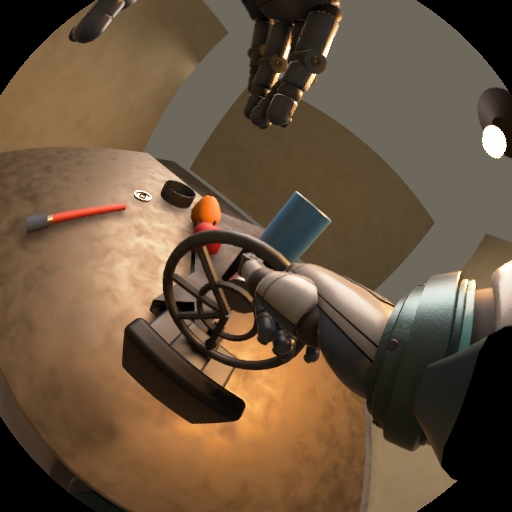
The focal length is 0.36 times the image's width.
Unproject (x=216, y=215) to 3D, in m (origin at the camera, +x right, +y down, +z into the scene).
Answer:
(-0.141, -0.145, 0.631)

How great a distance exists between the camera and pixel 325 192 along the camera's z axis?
11.051ft

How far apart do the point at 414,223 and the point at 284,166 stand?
3153 millimetres

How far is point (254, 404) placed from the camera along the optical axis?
0.28 metres

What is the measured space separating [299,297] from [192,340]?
0.24m

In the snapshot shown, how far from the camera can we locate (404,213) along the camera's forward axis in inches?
114.60

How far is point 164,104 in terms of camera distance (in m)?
1.93

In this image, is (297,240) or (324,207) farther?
(324,207)

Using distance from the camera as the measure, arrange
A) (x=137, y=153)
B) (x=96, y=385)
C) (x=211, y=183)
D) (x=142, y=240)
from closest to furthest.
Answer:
1. (x=96, y=385)
2. (x=142, y=240)
3. (x=137, y=153)
4. (x=211, y=183)

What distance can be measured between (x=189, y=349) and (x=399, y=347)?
11.65 inches

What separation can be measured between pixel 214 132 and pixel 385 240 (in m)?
4.64

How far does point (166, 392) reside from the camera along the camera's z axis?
10.1 cm

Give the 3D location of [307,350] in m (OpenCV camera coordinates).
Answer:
(0.042, 0.077, 0.131)

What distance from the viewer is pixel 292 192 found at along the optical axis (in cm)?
357.6

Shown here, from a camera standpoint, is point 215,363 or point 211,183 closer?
point 215,363

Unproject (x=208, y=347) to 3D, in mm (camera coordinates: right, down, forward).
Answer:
(-73, 141, 251)

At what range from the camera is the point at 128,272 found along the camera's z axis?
1.092 ft

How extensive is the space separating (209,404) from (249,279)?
0.09 metres

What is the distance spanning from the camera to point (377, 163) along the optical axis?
9.242 feet

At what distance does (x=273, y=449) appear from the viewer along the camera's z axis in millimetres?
205

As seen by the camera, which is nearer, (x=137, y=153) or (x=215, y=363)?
(x=215, y=363)

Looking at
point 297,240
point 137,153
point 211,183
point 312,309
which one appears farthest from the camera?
point 211,183

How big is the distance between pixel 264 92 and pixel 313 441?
1.884 feet
